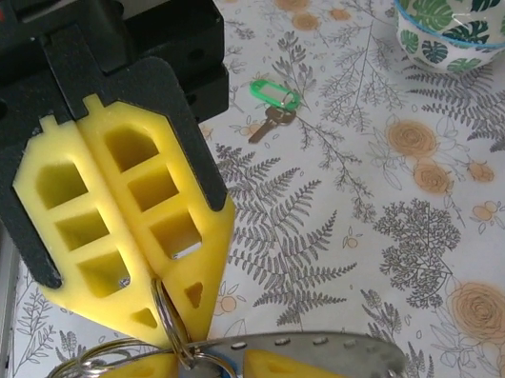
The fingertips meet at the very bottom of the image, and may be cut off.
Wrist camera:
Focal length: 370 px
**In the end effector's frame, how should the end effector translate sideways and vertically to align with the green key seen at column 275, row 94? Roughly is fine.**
Right: 7 centimeters; up: 4 centimeters

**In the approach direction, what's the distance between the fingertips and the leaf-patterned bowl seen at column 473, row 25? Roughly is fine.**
Around 33 centimeters

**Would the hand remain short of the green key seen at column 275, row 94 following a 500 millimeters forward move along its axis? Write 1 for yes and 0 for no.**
0

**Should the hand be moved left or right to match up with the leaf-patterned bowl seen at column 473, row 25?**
Right

